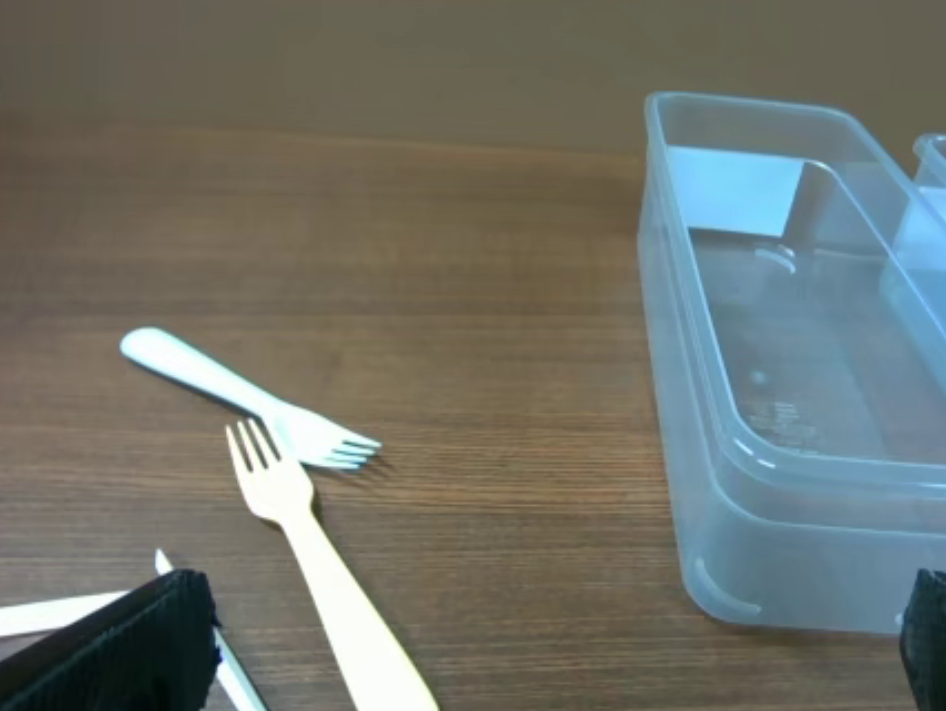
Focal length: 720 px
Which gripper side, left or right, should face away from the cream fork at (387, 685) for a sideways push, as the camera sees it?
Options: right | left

right

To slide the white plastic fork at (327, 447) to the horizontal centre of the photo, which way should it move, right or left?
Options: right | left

right

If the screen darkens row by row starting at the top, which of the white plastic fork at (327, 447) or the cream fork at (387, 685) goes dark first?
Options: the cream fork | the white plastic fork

the white plastic fork

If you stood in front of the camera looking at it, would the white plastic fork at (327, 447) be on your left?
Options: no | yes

no

